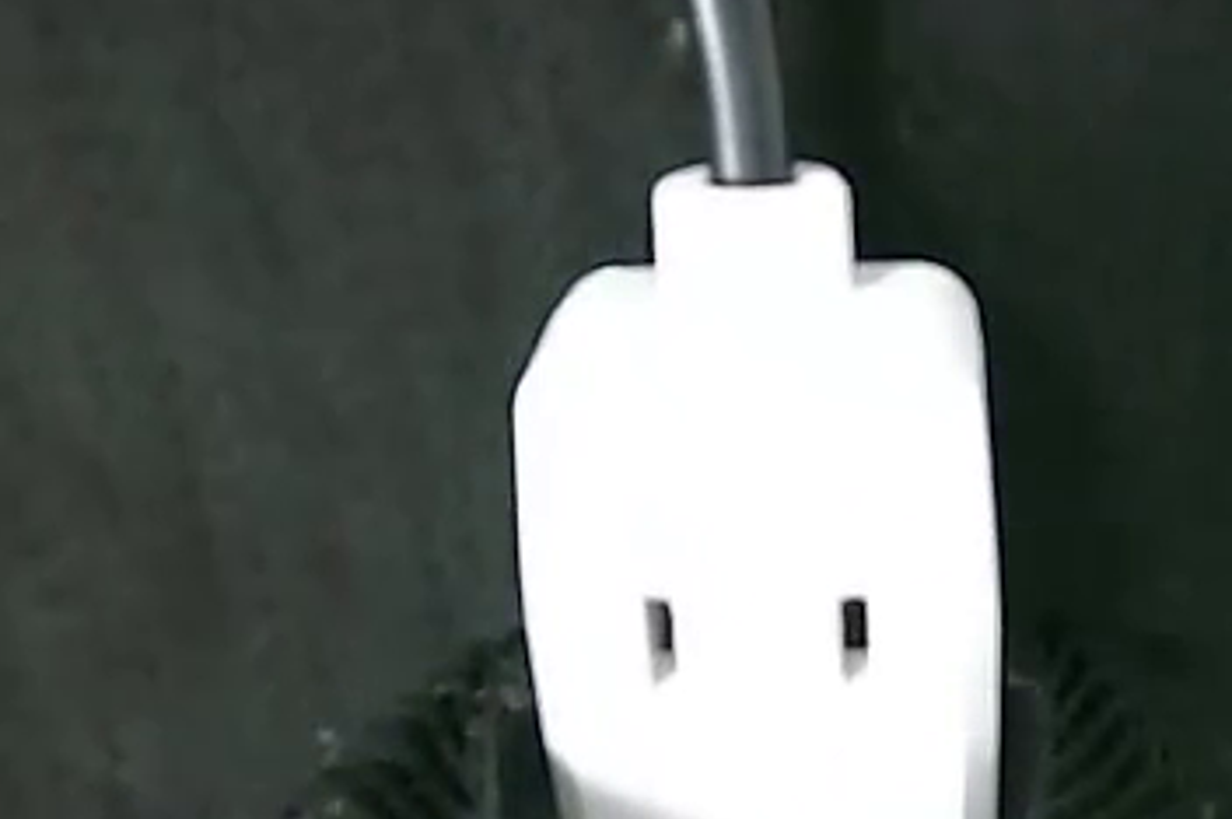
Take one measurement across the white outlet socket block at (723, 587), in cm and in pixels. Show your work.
True size ~ 3.0 cm
Edge pixels: (526, 602), (997, 567)
Apparent size = sqrt((997 - 526)**2 + (602 - 567)**2) = 472 px
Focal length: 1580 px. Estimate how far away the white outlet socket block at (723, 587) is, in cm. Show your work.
Distance from the camera = focal length * true size / apparent size = 1580 * 3.0 / 472 = 10.0 cm
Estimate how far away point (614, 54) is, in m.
0.105
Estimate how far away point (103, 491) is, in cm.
12.2
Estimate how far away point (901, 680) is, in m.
0.102
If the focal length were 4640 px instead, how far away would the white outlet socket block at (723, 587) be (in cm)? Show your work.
Distance from the camera = focal length * true size / apparent size = 4640 * 3.0 / 472 = 29.5 cm
